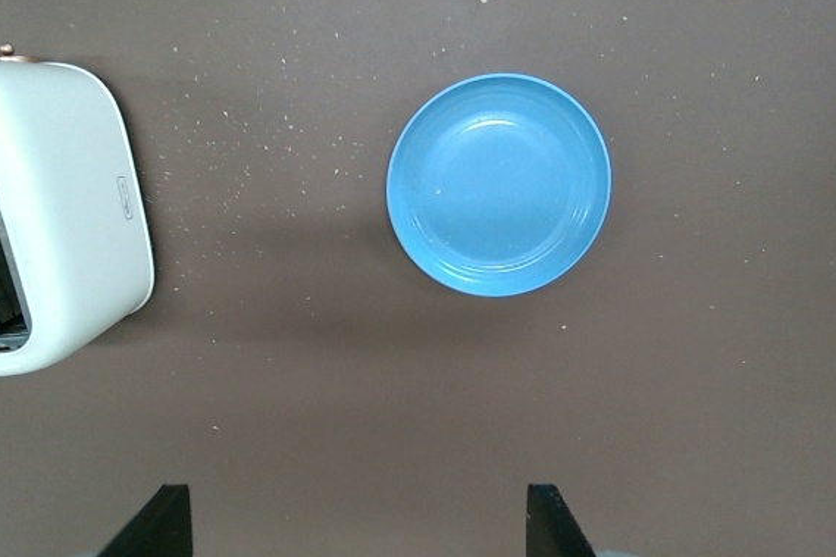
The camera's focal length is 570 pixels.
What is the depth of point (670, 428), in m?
0.60
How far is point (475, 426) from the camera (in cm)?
60.4
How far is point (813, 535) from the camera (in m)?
0.64
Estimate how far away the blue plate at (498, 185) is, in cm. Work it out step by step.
Real size ≈ 19.7 cm
Opposite edges: (418, 265), (579, 104)
Size in the image = √((579 − 418)² + (265 − 104)²) = 228 px
Depth = focal length × real size / size in the image = 570 × 19.7 / 228 = 49.2 cm
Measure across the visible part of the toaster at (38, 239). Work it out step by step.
Real size ≈ 22.7 cm
Opposite edges: (34, 62), (41, 368)
Size in the image = √((41 − 34)² + (368 − 62)²) = 306 px
